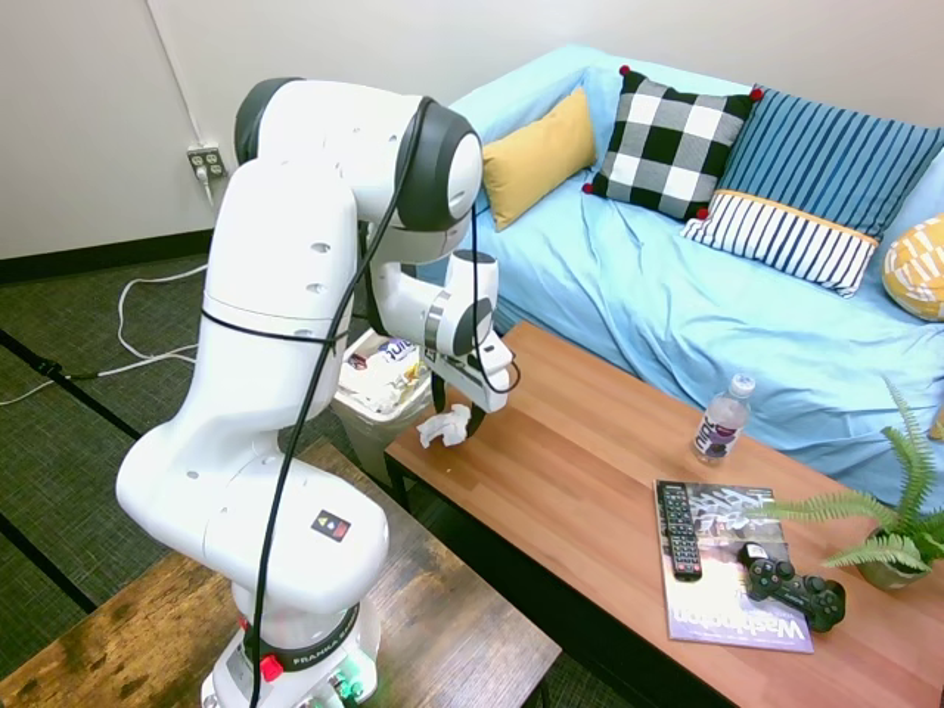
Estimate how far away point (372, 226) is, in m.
0.71
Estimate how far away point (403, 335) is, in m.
0.86
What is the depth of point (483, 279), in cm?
87.1
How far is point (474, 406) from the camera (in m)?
1.01
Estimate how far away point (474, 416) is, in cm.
102.0
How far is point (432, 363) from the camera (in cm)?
105.4
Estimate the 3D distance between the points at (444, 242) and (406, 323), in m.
0.23
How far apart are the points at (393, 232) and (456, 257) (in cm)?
23.6
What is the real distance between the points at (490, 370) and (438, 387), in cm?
17.8
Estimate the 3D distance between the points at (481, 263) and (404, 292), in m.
0.13
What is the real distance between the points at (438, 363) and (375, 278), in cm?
29.4
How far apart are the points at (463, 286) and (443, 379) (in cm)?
26.7
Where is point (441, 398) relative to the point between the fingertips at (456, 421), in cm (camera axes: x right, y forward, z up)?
-2.8, 0.4, 4.2
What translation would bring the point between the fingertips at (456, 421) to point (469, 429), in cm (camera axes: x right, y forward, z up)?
2.5, -4.6, -1.1
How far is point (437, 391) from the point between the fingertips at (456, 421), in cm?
6.7
